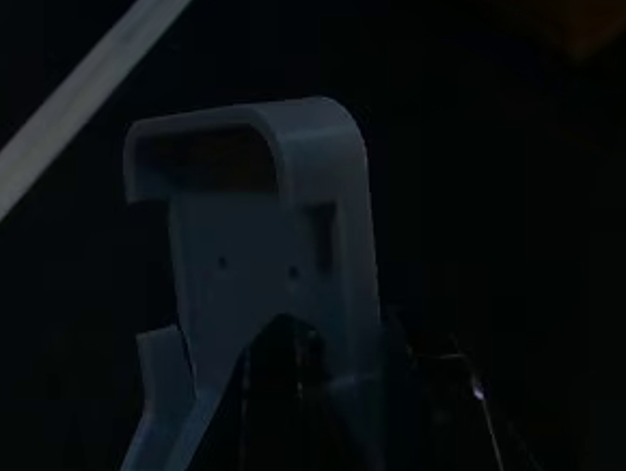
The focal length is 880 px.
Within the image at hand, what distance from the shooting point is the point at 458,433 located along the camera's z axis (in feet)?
0.264

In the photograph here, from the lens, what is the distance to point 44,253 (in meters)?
0.703

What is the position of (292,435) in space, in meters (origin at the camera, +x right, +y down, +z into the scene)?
(-0.002, 0.019, 0.085)

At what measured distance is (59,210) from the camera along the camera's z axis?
2.331ft

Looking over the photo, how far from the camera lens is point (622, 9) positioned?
68.2 centimetres

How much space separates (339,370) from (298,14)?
0.714m

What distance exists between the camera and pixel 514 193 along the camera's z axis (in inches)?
30.15

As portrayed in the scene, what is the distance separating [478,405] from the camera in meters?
0.086

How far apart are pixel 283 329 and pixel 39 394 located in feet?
2.021

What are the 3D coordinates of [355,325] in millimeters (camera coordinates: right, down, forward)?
(5, 10, 102)

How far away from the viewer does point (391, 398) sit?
0.094m

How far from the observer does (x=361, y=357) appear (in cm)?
10.0

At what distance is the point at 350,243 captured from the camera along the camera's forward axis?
0.353 ft

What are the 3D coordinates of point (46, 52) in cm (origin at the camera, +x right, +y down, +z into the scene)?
(-22.8, -15.6, 73.8)

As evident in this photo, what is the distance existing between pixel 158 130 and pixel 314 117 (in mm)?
38
